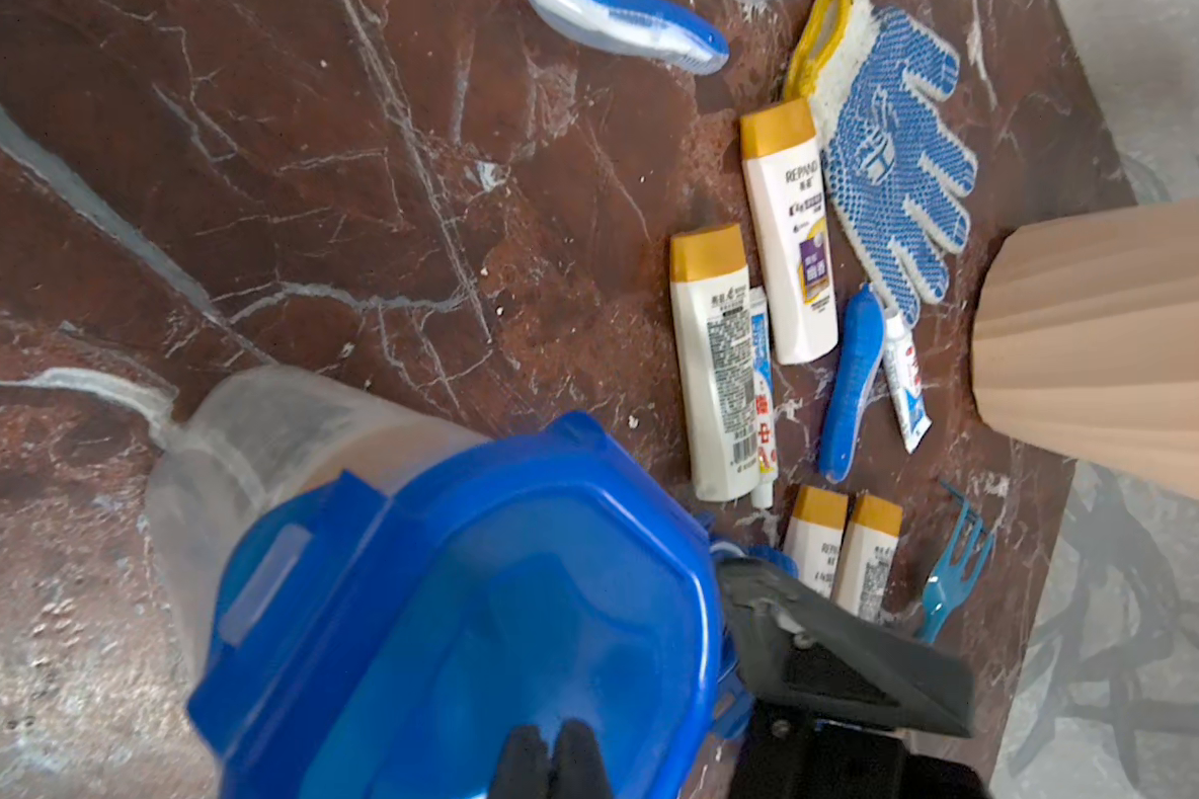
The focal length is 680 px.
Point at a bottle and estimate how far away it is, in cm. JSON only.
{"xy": [780, 133], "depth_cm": 31.5}
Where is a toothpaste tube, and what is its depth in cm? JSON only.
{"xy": [901, 356], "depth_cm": 42.2}
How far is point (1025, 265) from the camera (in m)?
0.49
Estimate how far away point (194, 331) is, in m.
0.20
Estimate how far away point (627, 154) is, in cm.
29.0
